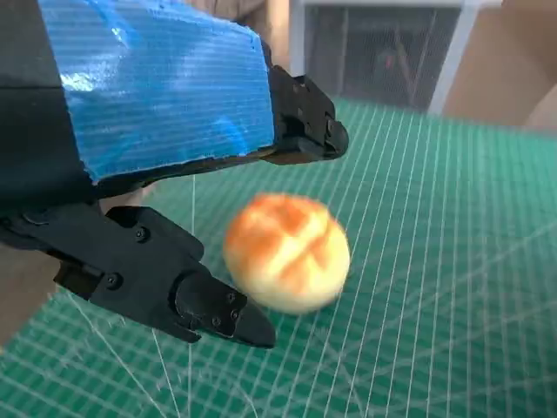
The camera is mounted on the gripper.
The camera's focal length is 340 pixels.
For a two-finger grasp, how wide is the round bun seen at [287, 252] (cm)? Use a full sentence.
The estimated width of the round bun seen at [287, 252] is 7.8cm.

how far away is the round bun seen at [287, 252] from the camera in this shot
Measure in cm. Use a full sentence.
Along the camera's viewing axis, the round bun seen at [287, 252] is 19.3cm out.

